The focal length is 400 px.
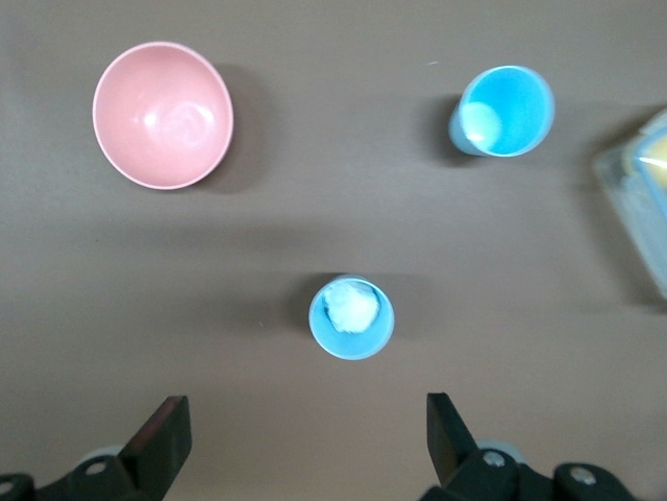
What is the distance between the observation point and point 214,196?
1.447 ft

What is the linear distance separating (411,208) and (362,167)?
0.069 metres

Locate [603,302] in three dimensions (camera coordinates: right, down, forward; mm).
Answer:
(298, 56, 445)

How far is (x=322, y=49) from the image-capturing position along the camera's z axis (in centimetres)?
41.9

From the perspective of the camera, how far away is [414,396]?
0.464m

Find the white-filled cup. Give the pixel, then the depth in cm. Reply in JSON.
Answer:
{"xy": [351, 317], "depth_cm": 42.4}

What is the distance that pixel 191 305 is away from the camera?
17.99 inches

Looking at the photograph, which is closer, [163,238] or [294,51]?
[294,51]

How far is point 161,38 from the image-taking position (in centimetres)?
42.2

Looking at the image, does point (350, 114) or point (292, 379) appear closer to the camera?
point (350, 114)

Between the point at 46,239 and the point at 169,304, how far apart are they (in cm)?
15.6

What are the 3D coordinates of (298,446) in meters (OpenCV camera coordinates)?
(-0.044, 0.230, 0.476)

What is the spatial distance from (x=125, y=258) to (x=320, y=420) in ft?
0.952

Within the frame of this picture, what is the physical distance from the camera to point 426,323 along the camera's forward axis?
1.487ft

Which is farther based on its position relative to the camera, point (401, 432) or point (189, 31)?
point (401, 432)

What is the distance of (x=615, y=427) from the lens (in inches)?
18.25

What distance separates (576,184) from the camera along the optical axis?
42.9cm

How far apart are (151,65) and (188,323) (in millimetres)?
272
